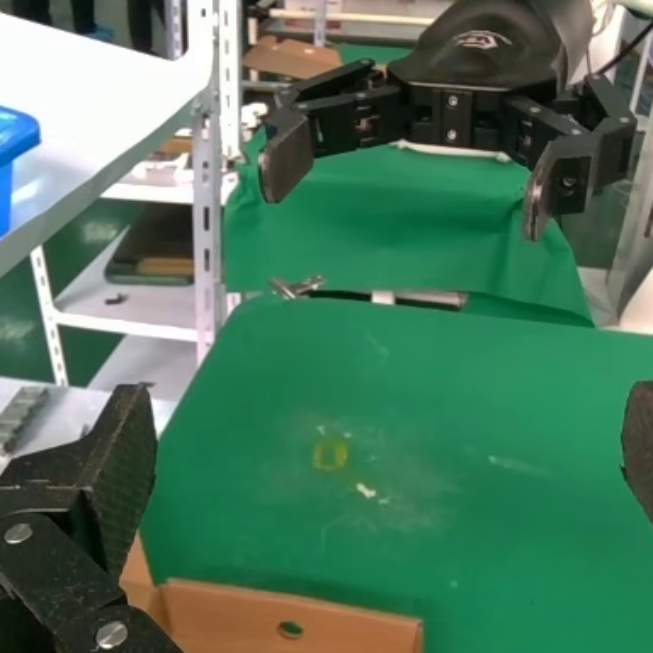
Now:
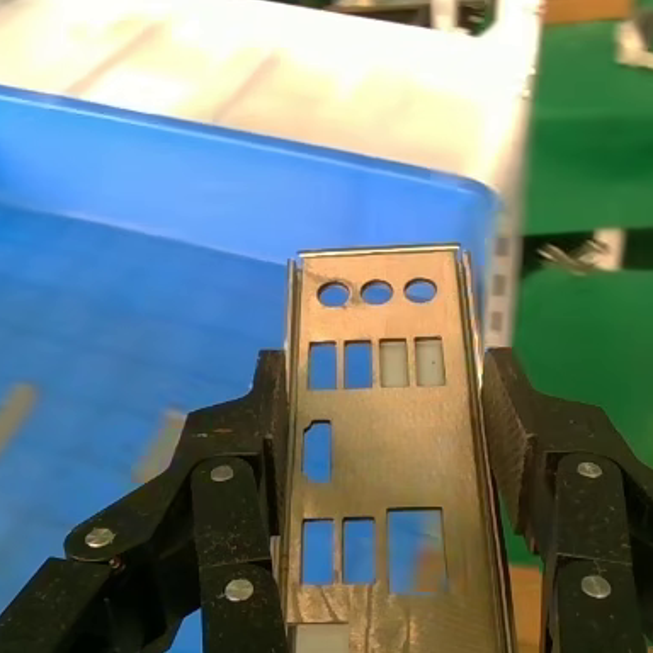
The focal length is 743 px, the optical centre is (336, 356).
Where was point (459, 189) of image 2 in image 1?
[3, 118]
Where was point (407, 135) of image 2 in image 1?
[57, 119]
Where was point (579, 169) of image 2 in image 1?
[346, 232]
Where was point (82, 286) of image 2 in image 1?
out of view
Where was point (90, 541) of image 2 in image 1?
on the gripper
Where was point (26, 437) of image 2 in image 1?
out of view
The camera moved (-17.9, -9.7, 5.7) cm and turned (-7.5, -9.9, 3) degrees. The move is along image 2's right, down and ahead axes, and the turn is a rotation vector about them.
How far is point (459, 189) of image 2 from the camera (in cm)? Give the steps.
Same point in image 1: (3, 118)
Lens distortion: small
With the camera's turn undone = (3, 118) rotated by (7.5, 9.9, -3) degrees = (121, 39)
Parallax in x = 121 - 459 = -338 px
Pixels from centre = 121 - 336 = -215 px
Depth = (focal length × move right - pixels from centre × move ahead) / parallax = (743 × (-17.9) - (-215) × 5.7) / (-338) = (-13299.7 - (-1225.5)) / (-338) = -12074.2 / (-338) = 35.7 cm
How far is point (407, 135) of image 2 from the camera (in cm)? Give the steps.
Same point in image 1: (57, 119)
Lens distortion: small
With the camera's turn undone = (57, 119) rotated by (7.5, 9.9, -3) degrees = (172, 34)
Parallax in x = 172 - 407 = -235 px
Pixels from centre = 172 - 336 = -164 px
Depth = (focal length × move right - pixels from centre × move ahead) / parallax = (743 × (-17.9) - (-164) × 5.7) / (-235) = (-13299.7 - (-934.8)) / (-235) = -12364.9 / (-235) = 52.6 cm
